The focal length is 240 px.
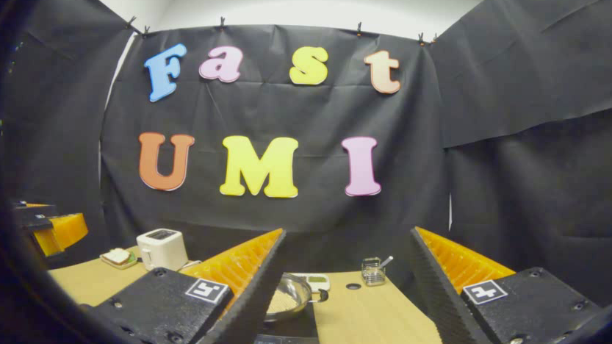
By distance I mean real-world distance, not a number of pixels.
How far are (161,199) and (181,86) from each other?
678 millimetres

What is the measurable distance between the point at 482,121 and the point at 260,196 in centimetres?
103.3

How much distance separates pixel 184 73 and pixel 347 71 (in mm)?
937

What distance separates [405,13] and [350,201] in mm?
2029

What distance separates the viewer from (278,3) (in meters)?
1.648

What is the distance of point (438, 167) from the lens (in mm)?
1016

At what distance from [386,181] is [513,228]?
0.630m

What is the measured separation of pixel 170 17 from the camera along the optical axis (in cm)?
168.9

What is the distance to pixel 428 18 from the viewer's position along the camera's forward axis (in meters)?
1.583

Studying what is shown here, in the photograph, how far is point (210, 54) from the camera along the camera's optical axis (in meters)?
1.121

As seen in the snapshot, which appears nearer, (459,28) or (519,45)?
(519,45)

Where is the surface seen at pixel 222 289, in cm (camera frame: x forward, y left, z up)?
(8.5, 3.8, -5.8)

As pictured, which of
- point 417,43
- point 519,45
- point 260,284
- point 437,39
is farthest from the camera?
point 417,43

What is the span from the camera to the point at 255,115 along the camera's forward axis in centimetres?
109.6

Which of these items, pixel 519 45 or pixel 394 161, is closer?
pixel 519 45

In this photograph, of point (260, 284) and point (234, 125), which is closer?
point (260, 284)

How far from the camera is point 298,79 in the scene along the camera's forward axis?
1.119 m

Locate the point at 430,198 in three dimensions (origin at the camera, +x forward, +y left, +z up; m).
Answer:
(1.014, -0.583, -0.159)

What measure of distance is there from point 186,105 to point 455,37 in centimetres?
148.0

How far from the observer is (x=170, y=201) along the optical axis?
3.327ft

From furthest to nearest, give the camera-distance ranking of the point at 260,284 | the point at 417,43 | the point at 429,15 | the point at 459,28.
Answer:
the point at 429,15 > the point at 417,43 > the point at 459,28 > the point at 260,284

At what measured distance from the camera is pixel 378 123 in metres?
1.079

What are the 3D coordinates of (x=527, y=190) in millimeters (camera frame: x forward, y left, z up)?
(536, -734, -108)
